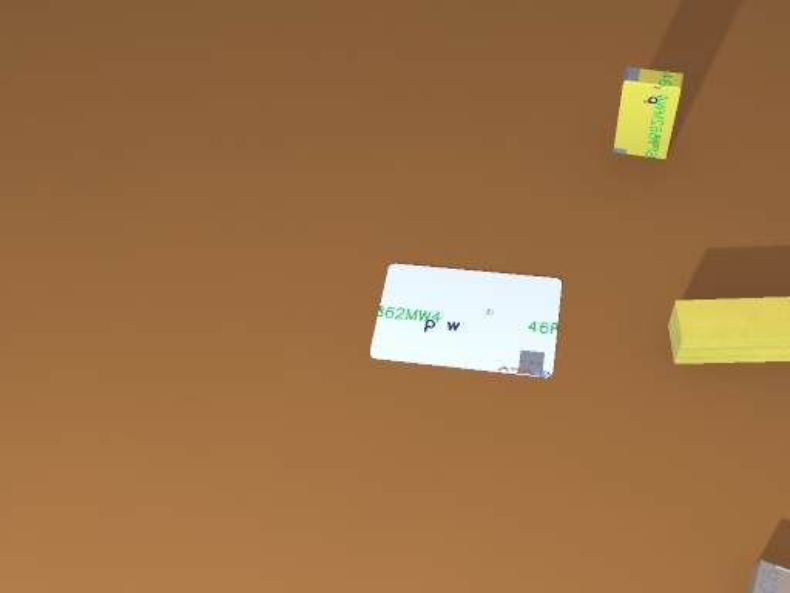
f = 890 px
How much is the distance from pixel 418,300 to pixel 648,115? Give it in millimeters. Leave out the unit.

147

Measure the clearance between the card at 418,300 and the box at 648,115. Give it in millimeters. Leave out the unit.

86

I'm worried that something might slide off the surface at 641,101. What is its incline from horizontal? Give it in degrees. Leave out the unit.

90

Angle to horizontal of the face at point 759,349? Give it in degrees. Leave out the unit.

90

